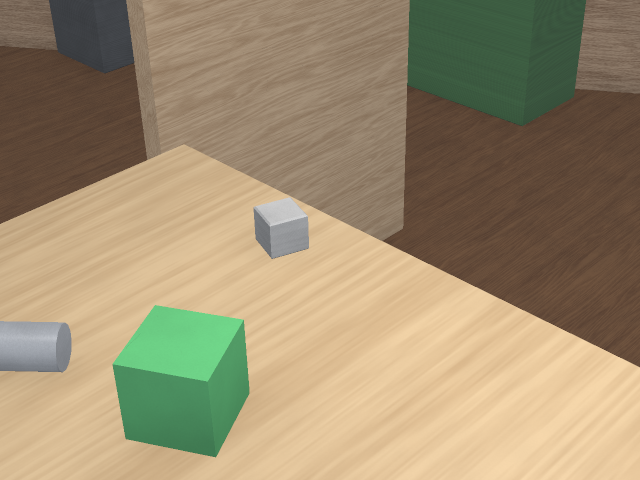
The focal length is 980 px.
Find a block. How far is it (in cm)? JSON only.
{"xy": [183, 380], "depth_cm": 45.9}
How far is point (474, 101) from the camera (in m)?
2.581
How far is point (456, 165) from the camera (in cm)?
234.0
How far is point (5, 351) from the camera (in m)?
0.524
